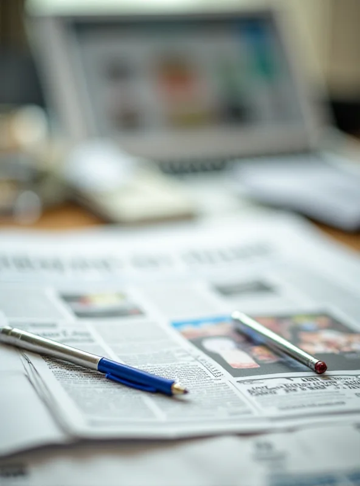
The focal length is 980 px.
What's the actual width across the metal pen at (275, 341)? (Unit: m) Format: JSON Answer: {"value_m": 0.010}
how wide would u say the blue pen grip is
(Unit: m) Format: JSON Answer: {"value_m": 0.010}
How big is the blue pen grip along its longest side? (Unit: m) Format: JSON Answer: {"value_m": 0.053}
